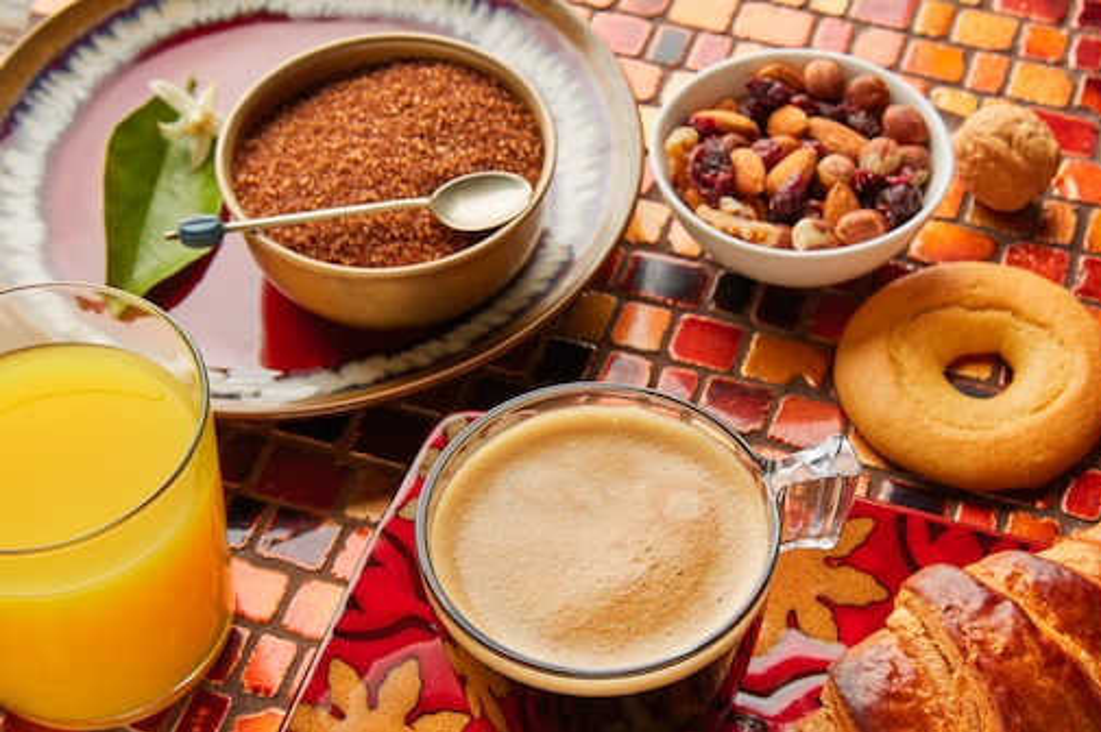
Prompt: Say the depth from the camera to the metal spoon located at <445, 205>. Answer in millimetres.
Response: 623 millimetres.

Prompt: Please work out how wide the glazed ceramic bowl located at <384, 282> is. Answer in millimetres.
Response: 89 millimetres.

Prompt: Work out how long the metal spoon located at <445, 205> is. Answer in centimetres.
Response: 10.1 centimetres.

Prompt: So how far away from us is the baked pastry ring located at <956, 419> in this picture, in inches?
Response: 24.4 inches.

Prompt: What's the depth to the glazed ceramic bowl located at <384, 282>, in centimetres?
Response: 60.4 centimetres.

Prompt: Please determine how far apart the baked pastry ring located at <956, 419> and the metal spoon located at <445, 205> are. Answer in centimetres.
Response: 15.3 centimetres.

